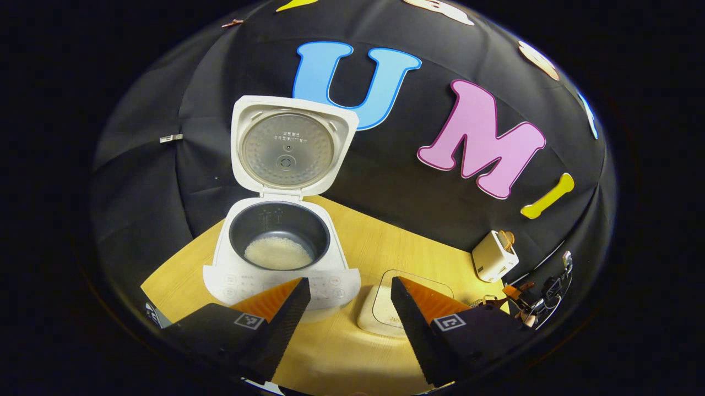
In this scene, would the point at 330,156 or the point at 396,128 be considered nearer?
the point at 330,156

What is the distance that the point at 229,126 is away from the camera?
0.522m

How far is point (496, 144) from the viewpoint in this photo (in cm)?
33.8

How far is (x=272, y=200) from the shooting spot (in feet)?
1.304

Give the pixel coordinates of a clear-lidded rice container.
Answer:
(386, 313)

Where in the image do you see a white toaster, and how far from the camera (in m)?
(493,258), 0.503 m

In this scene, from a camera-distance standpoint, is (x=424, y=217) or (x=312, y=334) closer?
(x=312, y=334)

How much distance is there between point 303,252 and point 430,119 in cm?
50.2

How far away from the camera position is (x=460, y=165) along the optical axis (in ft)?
1.420

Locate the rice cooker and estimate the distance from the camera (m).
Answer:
(281, 247), 0.400 m

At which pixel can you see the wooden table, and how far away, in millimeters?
(380, 242), 617 millimeters

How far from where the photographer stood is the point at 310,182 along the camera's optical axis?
0.407 m

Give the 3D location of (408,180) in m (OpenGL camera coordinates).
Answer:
(0.176, 0.082, -0.530)

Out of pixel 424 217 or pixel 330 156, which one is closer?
pixel 330 156

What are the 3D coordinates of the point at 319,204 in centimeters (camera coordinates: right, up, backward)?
(-13.2, -0.6, -70.0)

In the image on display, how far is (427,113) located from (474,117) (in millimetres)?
130

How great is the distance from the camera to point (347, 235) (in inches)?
23.66

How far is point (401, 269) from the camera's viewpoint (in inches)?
20.85

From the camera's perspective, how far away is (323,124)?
11.92 inches

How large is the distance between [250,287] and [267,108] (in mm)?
321

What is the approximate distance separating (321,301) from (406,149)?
45.4cm
